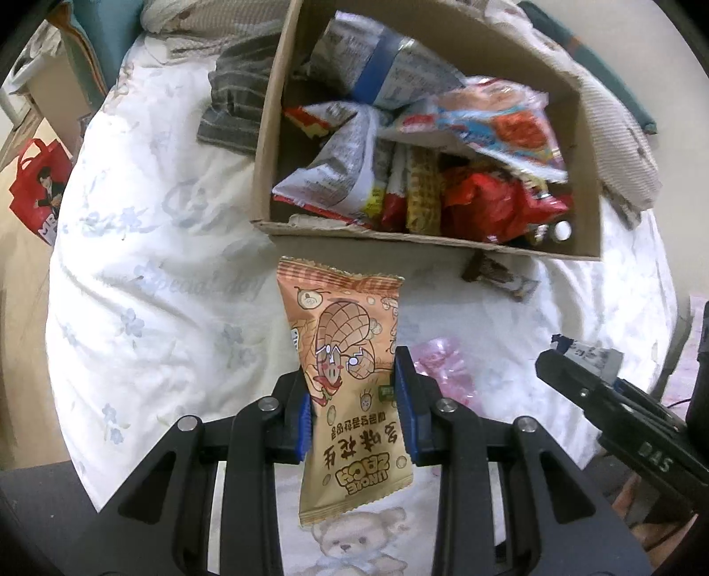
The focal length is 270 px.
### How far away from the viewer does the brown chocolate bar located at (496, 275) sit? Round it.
22 cm.

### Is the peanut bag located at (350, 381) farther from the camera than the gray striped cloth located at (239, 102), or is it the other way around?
The gray striped cloth.

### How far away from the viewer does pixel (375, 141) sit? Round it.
16 cm.

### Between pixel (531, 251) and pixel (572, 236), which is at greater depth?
Pixel (572, 236).

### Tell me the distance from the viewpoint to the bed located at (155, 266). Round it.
16 cm.

